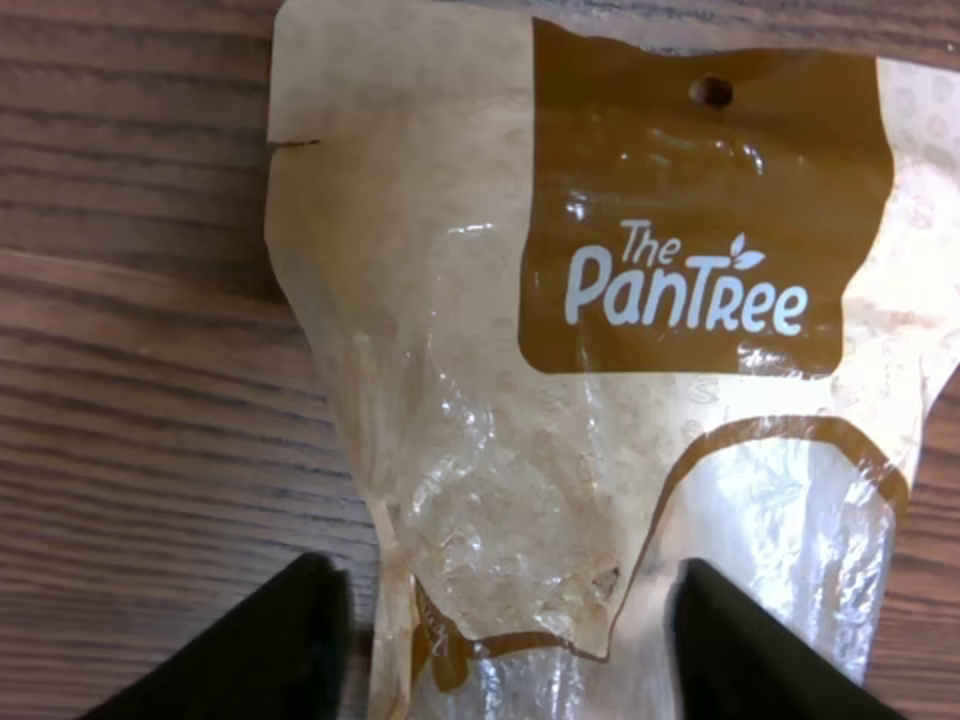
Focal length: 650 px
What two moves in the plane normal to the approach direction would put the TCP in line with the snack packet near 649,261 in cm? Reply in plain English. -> Shift 2.7 centimetres to the right and 3.8 centimetres up.
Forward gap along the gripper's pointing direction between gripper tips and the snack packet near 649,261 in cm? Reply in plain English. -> About 3.9 centimetres along the axis.
